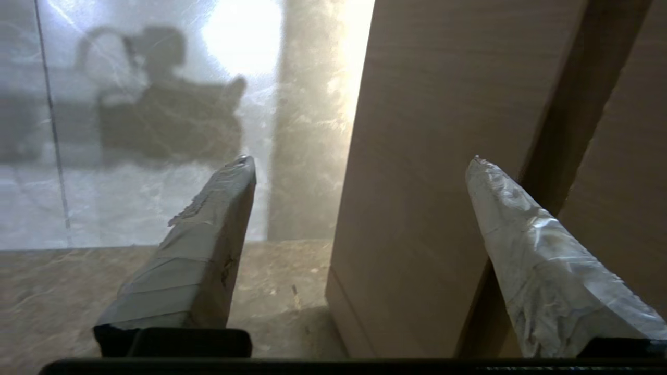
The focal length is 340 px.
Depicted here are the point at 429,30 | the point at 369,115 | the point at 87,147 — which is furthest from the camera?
the point at 87,147

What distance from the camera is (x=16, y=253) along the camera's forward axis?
22.31 inches

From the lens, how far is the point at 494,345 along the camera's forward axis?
0.735 feet

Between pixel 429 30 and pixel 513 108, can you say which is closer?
pixel 513 108

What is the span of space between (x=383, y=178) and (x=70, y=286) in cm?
52.3

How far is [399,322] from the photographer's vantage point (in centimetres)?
31.9

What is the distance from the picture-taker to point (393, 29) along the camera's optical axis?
1.107 feet

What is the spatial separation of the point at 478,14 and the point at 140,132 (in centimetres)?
52.8

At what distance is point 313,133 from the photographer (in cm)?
65.0

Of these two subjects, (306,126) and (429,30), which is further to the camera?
(306,126)

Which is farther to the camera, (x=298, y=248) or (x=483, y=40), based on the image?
(x=298, y=248)

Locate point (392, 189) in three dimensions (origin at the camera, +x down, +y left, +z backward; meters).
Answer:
(-0.001, -0.056, -0.338)

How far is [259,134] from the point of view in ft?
2.015

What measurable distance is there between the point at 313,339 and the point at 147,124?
430 millimetres

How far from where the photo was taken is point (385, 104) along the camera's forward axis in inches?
13.83

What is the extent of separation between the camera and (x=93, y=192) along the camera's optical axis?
1.852ft

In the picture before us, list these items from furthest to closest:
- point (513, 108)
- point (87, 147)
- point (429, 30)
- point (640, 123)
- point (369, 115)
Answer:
1. point (87, 147)
2. point (369, 115)
3. point (429, 30)
4. point (513, 108)
5. point (640, 123)

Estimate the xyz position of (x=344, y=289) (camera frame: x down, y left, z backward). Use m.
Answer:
(0.134, -0.011, -0.455)

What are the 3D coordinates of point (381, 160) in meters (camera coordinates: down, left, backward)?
(-0.032, -0.048, -0.361)

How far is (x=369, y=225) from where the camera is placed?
384 millimetres

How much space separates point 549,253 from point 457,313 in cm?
18.6

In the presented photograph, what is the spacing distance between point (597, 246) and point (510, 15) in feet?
0.468

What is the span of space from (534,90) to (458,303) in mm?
151
